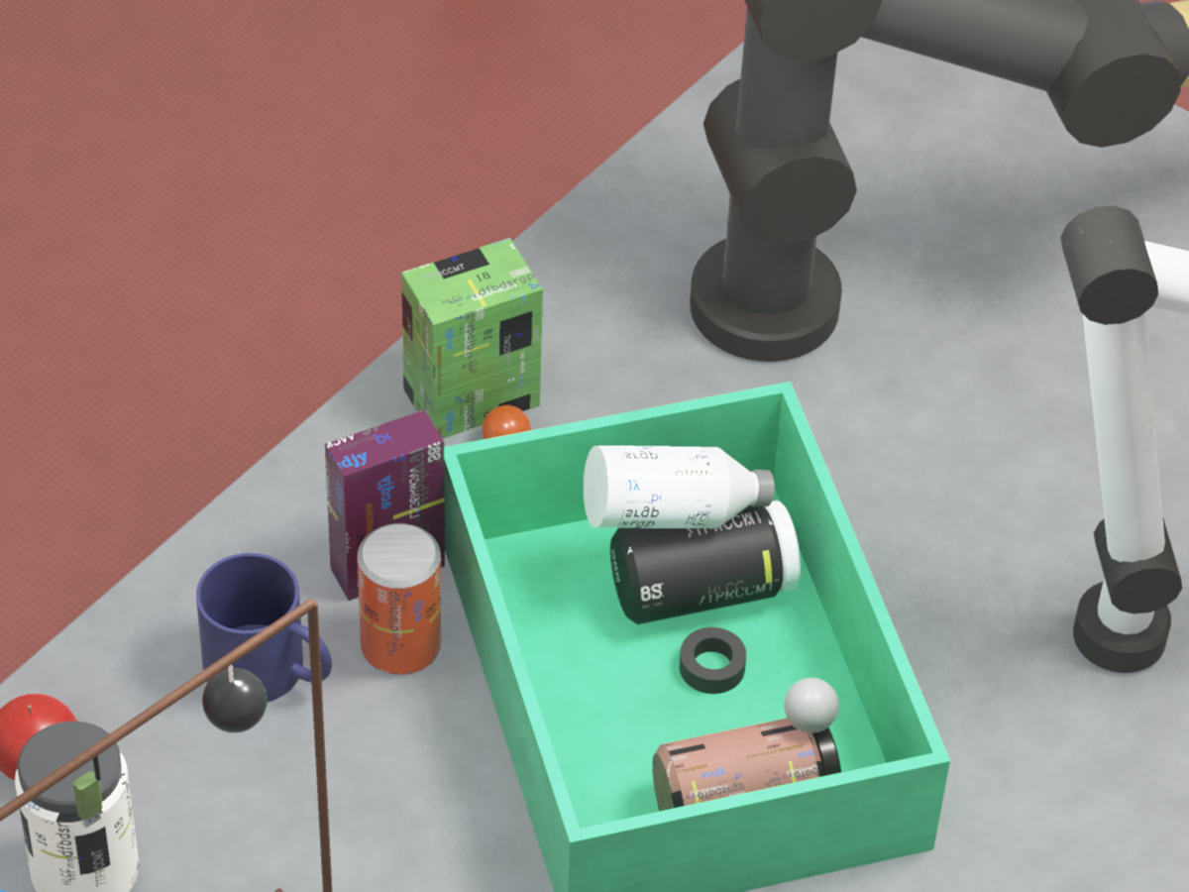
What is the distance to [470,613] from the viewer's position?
9.138 feet

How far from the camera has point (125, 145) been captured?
4222 millimetres

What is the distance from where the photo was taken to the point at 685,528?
9.089ft

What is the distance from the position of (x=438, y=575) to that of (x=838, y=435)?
0.435 m

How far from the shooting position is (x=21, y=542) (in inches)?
149.66

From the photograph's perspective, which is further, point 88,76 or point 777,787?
point 88,76

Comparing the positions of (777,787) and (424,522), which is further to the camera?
(424,522)

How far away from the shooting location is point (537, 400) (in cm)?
295.8

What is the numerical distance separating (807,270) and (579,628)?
40.5cm

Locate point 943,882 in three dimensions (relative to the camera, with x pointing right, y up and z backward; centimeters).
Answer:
(27.3, -34.1, -265.2)

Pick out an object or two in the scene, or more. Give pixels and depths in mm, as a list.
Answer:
- box (472, 336): 2856 mm

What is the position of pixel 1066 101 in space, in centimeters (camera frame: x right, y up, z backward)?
(38.7, 28.2, -278.2)

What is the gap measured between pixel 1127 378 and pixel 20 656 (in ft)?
5.175

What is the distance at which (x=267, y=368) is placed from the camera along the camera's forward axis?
156.88 inches

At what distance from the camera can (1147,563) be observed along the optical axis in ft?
8.854

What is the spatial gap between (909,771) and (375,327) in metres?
1.588

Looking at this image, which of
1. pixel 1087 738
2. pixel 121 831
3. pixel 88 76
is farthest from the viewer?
pixel 88 76

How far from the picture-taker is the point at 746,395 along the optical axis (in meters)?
2.819
